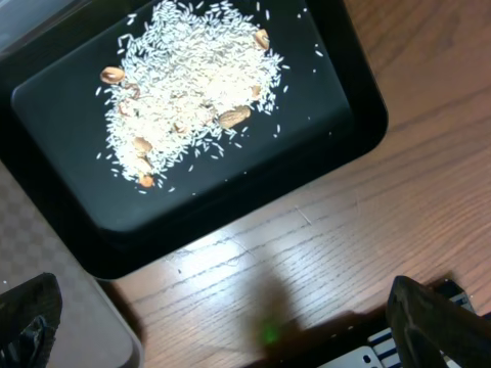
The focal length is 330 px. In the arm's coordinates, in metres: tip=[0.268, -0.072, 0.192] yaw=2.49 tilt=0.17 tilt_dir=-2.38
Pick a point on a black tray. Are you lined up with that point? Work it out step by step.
Black tray: pixel (35, 108)
Going straight down, the gripper lands at: (215, 163)
Error right in the picture ~ -0.151 m
Error up in the picture ~ 0.047 m
Picture right, in the arm's axes = (cos(yaw), sin(yaw)) = (cos(2.49), sin(2.49)) = (-0.795, 0.606)
Picture up, in the arm's axes = (-sin(yaw), cos(yaw)) = (-0.606, -0.795)
Move = error right * picture right + error up * picture up = -0.151 * (-0.795, 0.606) + 0.047 * (-0.606, -0.795) = (0.092, -0.129) m
Target = tip + move = (0.268, -0.072) + (0.092, -0.129) = (0.360, -0.201) m
Length of the move = sqrt(0.092**2 + (-0.129)**2) = 0.158 m
Lined up (within 0.02 m)? 0.158 >= 0.02, so no
